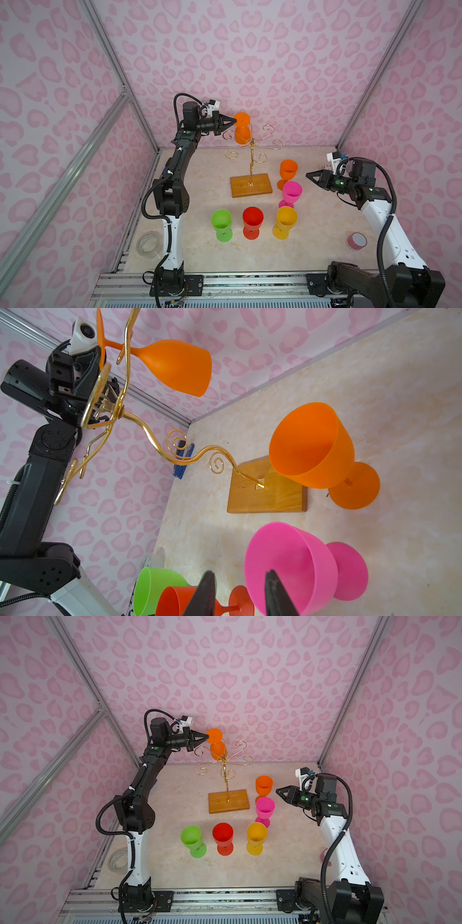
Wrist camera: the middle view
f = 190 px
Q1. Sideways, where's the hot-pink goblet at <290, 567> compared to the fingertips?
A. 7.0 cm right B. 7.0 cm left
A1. A.

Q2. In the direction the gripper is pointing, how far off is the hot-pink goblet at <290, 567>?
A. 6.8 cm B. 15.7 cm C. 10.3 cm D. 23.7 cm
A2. C.

